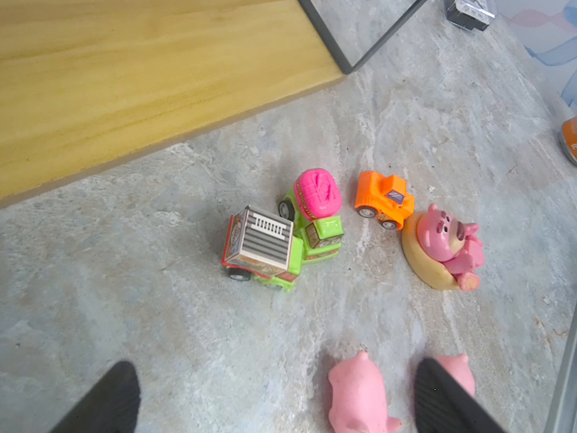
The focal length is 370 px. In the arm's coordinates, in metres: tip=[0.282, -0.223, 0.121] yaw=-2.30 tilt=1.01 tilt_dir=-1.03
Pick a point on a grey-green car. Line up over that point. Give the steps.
Grey-green car: at (259, 247)
Where the gripper would land: (175, 377)
Error right in the image ≈ 0.028 m
Error up in the image ≈ 0.054 m
Image right, in the arm's axes = (cos(yaw), sin(yaw)) = (cos(-2.30), sin(-2.30)) = (-0.666, -0.746)
Image up, in the arm's axes = (-sin(yaw), cos(yaw)) = (0.746, -0.666)
Move = error right × image right + error up × image up = 0.028 × (-0.666, -0.746) + 0.054 × (0.746, -0.666) = (0.022, -0.057) m
Goal = tip + move = (0.282, -0.223) + (0.022, -0.057) = (0.304, -0.280) m
Distance to move = √(0.022² + (-0.057)²) = 0.061 m
Lined up already (within 0.02 m)? 0.061 ≥ 0.02, so no
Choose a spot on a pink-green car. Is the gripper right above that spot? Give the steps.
Pink-green car: at (315, 207)
Where the gripper would land: (175, 377)
Error right in the image ≈ 0.066 m
Error up in the image ≈ 0.083 m
Image right, in the arm's axes = (cos(yaw), sin(yaw)) = (cos(-2.30), sin(-2.30)) = (-0.666, -0.746)
Image up, in the arm's axes = (-sin(yaw), cos(yaw)) = (0.746, -0.666)
Move = error right × image right + error up × image up = 0.066 × (-0.666, -0.746) + 0.083 × (0.746, -0.666) = (0.018, -0.105) m
Goal = tip + move = (0.282, -0.223) + (0.018, -0.105) = (0.300, -0.328) m
Distance to move = √(0.018² + (-0.105)²) = 0.107 m
Lined up (within 0.02 m)? 0.107 ≥ 0.02, so no
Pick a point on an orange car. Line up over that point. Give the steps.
Orange car: at (384, 199)
Where the gripper would land: (175, 377)
Error right in the image ≈ 0.133 m
Error up in the image ≈ 0.104 m
Image right, in the arm's axes = (cos(yaw), sin(yaw)) = (cos(-2.30), sin(-2.30)) = (-0.666, -0.746)
Image up, in the arm's axes = (-sin(yaw), cos(yaw)) = (0.746, -0.666)
Move = error right × image right + error up × image up = 0.133 × (-0.666, -0.746) + 0.104 × (0.746, -0.666) = (-0.011, -0.168) m
Goal = tip + move = (0.282, -0.223) + (-0.011, -0.168) = (0.271, -0.391) m
Distance to move = √((-0.011)² + (-0.168)²) = 0.168 m
Lined up already (within 0.02 m)? 0.168 ≥ 0.02, so no
